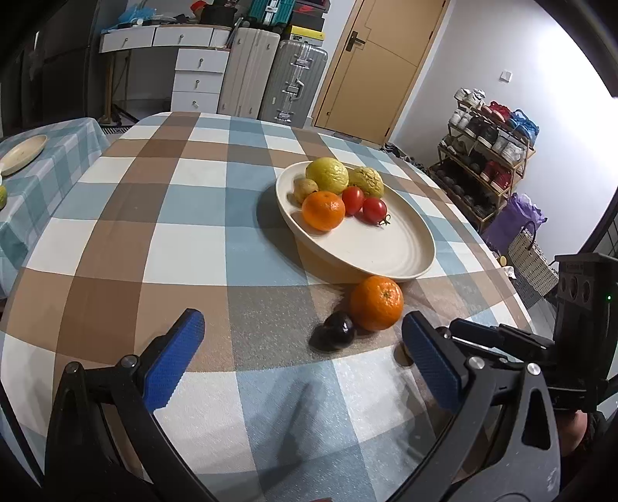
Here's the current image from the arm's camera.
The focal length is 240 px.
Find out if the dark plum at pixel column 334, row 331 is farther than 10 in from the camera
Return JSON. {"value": false}
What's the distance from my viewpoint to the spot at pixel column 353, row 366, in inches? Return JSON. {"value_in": 5.9}
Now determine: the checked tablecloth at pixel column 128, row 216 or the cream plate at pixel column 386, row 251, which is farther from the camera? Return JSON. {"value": "cream plate"}
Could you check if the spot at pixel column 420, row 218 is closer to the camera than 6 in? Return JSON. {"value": false}
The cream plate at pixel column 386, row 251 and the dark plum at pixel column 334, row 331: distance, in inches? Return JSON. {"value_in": 5.4}
